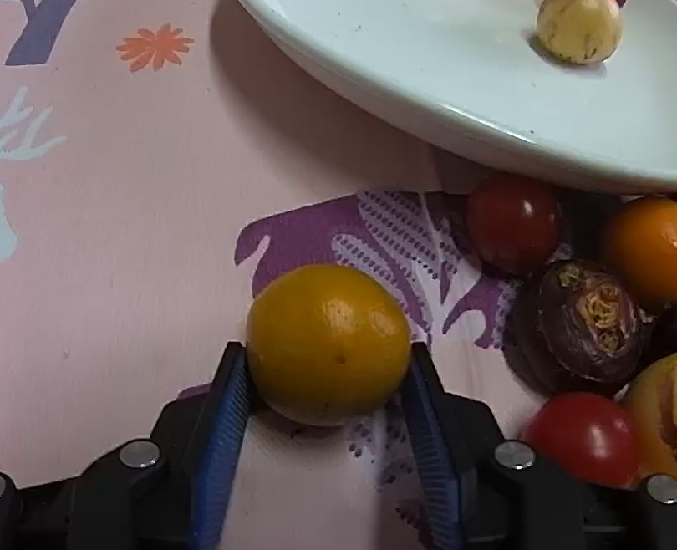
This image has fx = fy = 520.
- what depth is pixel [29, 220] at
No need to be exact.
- About 143 millimetres.
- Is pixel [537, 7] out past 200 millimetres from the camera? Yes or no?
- Yes.
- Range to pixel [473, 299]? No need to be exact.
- About 149 millimetres.
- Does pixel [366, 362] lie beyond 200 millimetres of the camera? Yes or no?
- No.
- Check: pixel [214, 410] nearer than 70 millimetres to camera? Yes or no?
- No.
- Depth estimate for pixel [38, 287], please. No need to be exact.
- About 132 millimetres.
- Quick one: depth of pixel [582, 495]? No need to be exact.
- About 75 millimetres.
